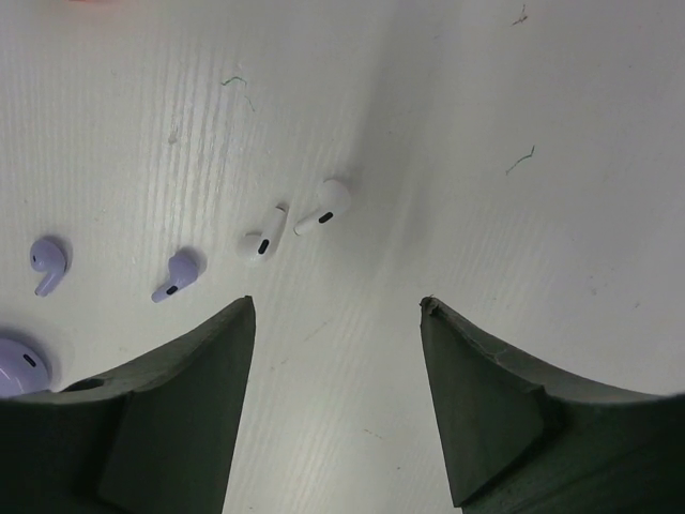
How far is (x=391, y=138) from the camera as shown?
192 mm

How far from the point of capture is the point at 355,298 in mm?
222

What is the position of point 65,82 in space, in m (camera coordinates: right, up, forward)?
(-0.122, 0.078, 0.183)

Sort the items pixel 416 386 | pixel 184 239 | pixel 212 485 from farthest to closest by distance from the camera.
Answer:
pixel 416 386 > pixel 184 239 > pixel 212 485

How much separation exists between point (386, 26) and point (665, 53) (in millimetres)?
120

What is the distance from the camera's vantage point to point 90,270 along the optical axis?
0.710 ft

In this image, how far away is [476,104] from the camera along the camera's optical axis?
7.32 inches

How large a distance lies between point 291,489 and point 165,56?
10.38 inches

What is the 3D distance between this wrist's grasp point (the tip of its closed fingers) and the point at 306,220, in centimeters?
6.8

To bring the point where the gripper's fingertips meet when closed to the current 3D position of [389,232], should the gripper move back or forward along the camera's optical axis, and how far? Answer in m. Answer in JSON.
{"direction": "forward", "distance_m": 0.059}

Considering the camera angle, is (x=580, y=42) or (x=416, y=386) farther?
(x=416, y=386)

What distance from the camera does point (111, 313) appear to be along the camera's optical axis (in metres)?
0.23

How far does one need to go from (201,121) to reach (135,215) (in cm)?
5.9

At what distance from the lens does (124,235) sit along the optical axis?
209mm

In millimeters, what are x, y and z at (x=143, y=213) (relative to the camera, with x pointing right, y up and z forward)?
(-98, 22, 205)

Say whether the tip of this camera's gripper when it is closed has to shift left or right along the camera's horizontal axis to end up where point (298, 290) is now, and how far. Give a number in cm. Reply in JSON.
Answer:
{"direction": "left", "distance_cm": 2.2}

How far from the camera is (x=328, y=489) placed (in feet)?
0.91

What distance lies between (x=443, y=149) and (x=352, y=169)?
0.04 meters

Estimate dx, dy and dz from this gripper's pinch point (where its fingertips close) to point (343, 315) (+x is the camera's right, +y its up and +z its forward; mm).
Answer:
(2, -14, 77)

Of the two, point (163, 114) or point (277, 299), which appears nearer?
point (163, 114)

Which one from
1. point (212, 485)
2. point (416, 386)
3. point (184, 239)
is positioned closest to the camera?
point (212, 485)

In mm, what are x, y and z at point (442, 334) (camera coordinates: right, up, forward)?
(29, -22, 120)

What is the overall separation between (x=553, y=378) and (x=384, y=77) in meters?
0.15

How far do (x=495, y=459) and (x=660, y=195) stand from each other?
187 mm

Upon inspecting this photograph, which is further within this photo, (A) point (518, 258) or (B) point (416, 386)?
(B) point (416, 386)

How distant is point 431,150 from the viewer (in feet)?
0.64

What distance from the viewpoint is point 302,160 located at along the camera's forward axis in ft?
0.64
